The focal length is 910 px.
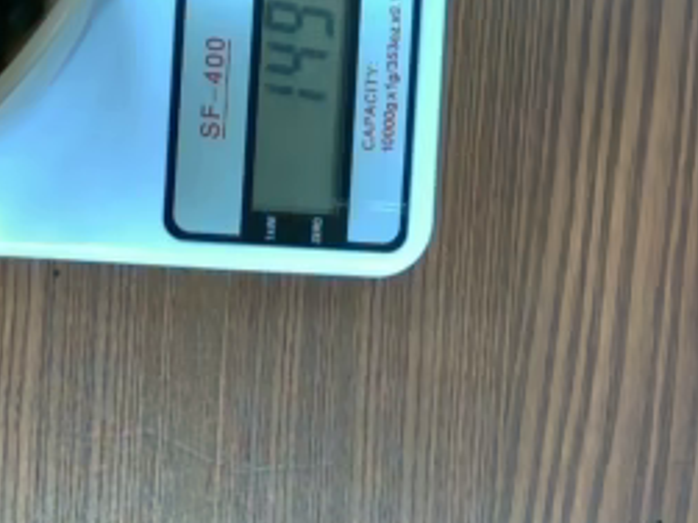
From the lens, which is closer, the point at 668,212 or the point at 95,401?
the point at 95,401

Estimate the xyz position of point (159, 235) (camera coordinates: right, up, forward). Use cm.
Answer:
(-4.2, 0.6, 19.4)

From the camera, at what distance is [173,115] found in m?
0.19

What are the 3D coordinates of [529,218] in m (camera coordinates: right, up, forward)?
(0.043, 0.011, 0.230)

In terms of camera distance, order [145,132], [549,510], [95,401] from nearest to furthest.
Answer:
[145,132] → [95,401] → [549,510]

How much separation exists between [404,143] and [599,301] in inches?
2.61

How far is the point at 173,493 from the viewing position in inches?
8.57

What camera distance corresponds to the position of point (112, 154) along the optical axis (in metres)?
0.19

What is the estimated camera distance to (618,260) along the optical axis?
23.4cm

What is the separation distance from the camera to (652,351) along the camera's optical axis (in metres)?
0.24

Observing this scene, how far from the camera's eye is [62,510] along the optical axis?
0.21 meters

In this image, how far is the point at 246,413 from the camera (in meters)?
0.22

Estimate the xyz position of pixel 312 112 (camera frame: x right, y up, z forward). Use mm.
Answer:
(-9, 33, 203)

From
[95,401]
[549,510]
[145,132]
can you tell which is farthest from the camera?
[549,510]

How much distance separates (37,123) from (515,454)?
140 mm

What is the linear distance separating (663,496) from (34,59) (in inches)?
7.60

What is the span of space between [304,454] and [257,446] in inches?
0.47

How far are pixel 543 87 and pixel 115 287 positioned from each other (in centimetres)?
11.6

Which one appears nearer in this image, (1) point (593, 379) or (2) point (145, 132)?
(2) point (145, 132)

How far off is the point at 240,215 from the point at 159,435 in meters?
0.06

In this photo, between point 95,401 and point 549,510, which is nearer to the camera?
point 95,401

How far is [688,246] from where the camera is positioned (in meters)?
0.24

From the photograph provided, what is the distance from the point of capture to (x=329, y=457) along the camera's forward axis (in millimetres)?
224
